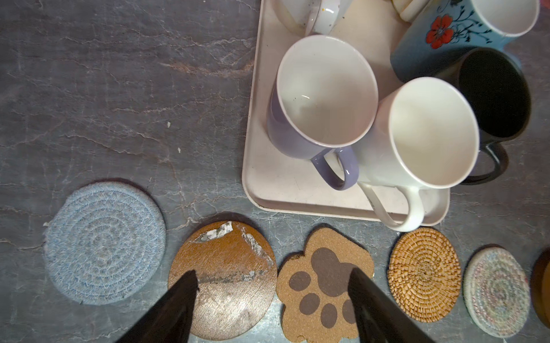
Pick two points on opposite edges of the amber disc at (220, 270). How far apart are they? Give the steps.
Actual size ≈ 11.1 cm
Edges: (199, 229), (250, 328)
Apparent size = sqrt((250 - 199)^2 + (328 - 229)^2) = 111 px
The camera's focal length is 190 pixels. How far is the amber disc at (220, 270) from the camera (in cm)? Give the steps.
Distance = focal length * actual size / apparent size = 190 * 11.1 / 111 = 19.0 cm
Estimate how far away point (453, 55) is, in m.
0.198
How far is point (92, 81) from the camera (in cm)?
20.6
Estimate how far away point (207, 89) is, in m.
0.226
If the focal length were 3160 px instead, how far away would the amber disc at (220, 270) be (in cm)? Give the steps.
Distance = focal length * actual size / apparent size = 3160 * 11.1 / 111 = 316.0 cm
